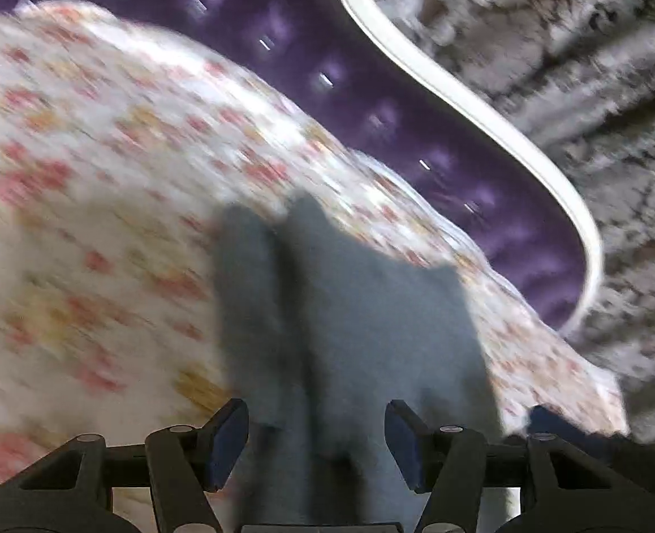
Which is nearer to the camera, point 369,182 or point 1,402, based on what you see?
point 1,402

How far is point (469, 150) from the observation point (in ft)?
1.85

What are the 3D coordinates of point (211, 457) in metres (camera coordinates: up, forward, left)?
(-0.045, 0.090, 0.027)

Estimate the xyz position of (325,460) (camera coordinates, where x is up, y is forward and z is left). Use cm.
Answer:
(-9.7, 19.7, 0.1)

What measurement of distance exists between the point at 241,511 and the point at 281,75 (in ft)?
1.59

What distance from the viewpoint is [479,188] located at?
58.6cm

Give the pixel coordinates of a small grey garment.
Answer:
[368, 332]

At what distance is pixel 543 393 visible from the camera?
497 mm

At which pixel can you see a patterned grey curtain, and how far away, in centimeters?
(634, 105), 48.1 centimeters

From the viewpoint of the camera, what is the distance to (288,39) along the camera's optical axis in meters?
0.47

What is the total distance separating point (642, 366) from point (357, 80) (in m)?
0.86

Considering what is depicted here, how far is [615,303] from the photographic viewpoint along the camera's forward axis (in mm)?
736

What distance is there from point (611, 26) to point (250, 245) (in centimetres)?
58.6

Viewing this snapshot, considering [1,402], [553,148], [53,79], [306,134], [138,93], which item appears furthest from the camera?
[553,148]

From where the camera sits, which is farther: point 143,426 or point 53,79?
point 53,79

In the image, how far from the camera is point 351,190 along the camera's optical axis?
1.432 feet

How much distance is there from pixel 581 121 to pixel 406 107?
28.0 cm

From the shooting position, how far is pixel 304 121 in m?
0.44

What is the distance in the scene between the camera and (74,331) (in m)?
0.16
